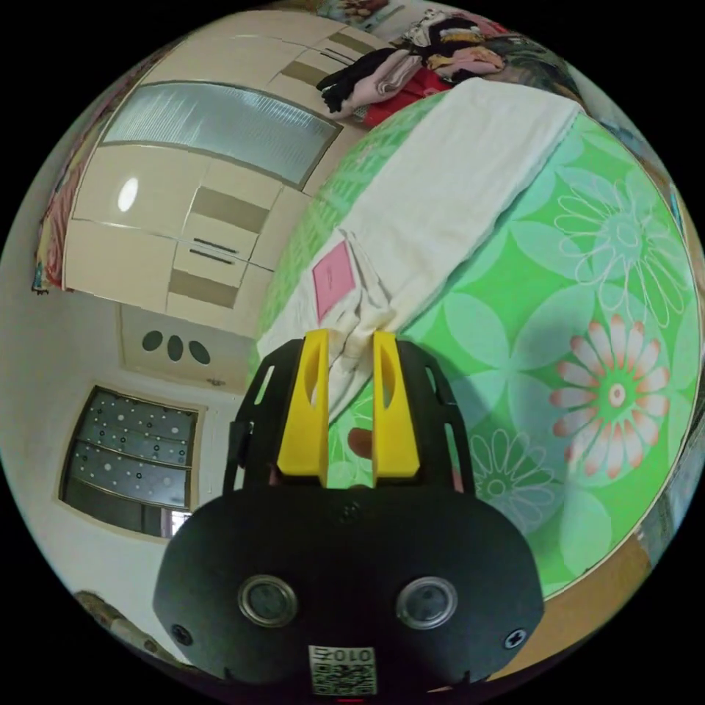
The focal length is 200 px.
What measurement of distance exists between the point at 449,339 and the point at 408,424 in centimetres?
8.5

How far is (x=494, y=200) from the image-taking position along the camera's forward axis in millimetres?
103

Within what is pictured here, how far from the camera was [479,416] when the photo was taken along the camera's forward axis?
10.6cm

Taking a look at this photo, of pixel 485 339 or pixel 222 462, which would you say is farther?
pixel 222 462

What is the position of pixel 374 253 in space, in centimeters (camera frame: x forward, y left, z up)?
(21.5, -2.6, 12.1)

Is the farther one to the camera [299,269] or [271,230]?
[271,230]

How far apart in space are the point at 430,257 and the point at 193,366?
2.552 meters

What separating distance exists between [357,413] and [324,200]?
0.622 m

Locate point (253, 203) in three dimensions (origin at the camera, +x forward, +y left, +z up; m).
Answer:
(0.830, 0.532, 0.842)

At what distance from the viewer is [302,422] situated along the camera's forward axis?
0.073 metres

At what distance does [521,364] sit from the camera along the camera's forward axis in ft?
0.299

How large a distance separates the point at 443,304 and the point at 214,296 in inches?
53.06

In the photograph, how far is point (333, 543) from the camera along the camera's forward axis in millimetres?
37

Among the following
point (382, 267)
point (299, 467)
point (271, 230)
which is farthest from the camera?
point (271, 230)

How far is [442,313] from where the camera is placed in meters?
0.141

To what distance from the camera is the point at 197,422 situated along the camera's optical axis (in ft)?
6.007

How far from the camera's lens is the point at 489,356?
0.354 ft

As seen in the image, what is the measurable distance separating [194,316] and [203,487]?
1539 millimetres

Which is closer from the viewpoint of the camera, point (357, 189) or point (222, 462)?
point (357, 189)

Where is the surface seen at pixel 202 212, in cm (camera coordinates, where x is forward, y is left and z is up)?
(74.1, 80.5, 78.7)

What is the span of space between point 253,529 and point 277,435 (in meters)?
0.035

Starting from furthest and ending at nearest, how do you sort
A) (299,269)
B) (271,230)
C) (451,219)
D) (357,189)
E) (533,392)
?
(271,230)
(299,269)
(357,189)
(451,219)
(533,392)

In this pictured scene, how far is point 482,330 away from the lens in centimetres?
11.4
